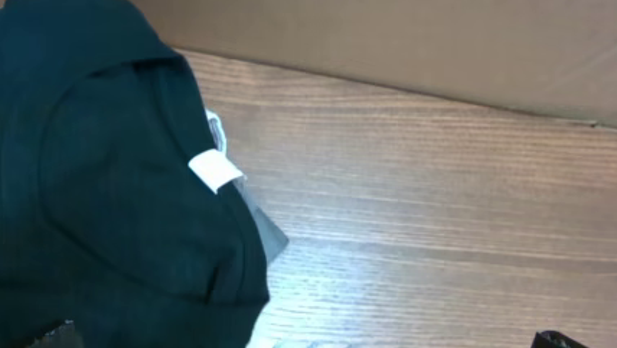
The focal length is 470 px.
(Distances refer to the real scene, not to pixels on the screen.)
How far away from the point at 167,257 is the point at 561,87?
1.408 feet

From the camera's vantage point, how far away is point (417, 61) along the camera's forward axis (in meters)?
0.447

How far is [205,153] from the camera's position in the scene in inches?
11.61

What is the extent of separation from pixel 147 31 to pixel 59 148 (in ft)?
0.313

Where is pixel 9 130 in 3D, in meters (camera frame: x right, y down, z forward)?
(-0.159, -0.023, 0.248)

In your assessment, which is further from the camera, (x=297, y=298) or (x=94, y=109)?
(x=297, y=298)

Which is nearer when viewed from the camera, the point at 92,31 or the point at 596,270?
the point at 92,31

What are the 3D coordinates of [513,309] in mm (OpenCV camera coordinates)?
(203, 134, 460)

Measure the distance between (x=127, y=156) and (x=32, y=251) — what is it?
0.234 feet

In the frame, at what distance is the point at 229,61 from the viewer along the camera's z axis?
0.454 metres

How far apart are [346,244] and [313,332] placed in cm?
8.4

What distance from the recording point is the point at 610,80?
0.466 metres

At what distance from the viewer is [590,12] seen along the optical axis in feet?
1.214

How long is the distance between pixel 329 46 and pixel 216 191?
20.6 centimetres

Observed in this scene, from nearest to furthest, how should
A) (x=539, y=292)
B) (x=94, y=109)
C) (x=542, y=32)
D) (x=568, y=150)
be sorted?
(x=94, y=109), (x=542, y=32), (x=539, y=292), (x=568, y=150)

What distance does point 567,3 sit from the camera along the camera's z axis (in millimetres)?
362

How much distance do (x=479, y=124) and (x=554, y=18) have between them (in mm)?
153

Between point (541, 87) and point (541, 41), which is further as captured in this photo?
point (541, 87)

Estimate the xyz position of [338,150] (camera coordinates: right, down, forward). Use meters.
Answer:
(0.029, -0.022, 0.458)

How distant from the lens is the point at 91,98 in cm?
26.3

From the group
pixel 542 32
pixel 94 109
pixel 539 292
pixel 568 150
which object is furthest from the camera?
pixel 568 150

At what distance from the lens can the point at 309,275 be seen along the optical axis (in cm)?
41.6

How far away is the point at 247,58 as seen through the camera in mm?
457
